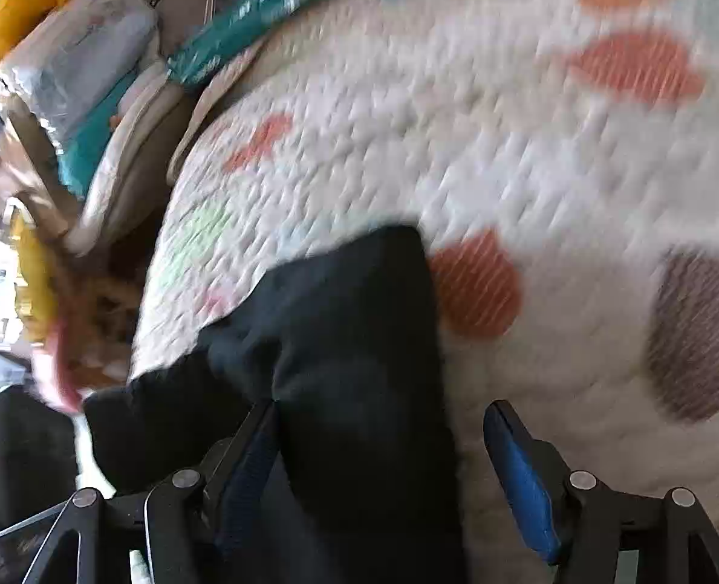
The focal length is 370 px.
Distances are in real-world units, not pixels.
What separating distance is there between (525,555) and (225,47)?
24.00 inches

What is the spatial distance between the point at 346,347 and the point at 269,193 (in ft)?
0.65

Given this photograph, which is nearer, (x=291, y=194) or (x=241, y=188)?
(x=291, y=194)

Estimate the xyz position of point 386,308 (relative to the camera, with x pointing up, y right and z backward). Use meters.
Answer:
(-0.006, 0.010, -0.141)

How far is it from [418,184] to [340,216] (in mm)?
56

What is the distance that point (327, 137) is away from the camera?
0.912ft

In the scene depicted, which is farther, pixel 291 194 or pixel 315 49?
pixel 315 49

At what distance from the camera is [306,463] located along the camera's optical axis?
123 millimetres

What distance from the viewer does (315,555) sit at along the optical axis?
114 mm

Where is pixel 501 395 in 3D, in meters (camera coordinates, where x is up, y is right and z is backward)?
(-0.042, 0.058, -0.141)

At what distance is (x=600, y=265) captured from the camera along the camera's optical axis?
0.14 meters

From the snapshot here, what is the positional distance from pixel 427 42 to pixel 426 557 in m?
0.34

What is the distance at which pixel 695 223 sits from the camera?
0.11m

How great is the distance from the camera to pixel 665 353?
0.345ft

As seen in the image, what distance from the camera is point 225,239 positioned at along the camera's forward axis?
0.30 metres

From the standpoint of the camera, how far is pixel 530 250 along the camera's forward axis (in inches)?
6.24

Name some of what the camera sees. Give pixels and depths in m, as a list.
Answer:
- quilt (569, 162): 0.160 m
- pants (351, 374): 0.130 m

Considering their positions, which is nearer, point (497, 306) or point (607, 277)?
point (607, 277)
